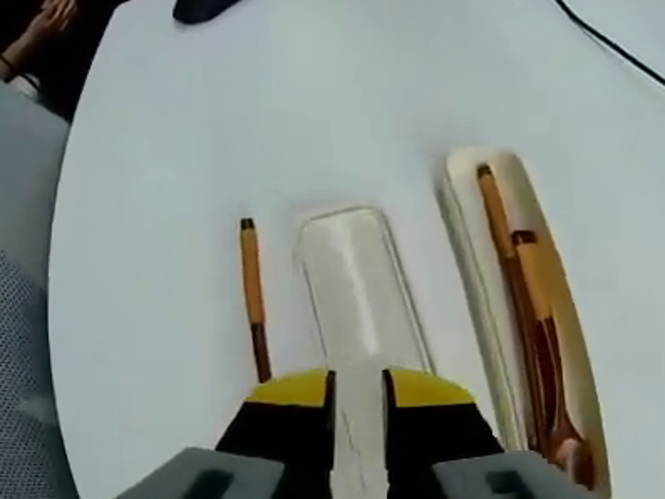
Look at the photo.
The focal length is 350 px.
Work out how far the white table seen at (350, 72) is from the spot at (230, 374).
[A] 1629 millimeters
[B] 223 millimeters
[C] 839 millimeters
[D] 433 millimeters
[B]

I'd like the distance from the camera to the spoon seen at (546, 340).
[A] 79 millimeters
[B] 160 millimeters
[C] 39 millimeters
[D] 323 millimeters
[B]

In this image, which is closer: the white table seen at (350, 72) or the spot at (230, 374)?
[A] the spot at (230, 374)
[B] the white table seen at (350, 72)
[A]

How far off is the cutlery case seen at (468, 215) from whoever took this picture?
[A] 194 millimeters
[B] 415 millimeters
[A]

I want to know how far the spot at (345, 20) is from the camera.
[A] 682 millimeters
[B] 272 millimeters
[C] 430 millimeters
[B]

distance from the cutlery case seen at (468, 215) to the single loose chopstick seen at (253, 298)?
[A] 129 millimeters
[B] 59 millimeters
[A]

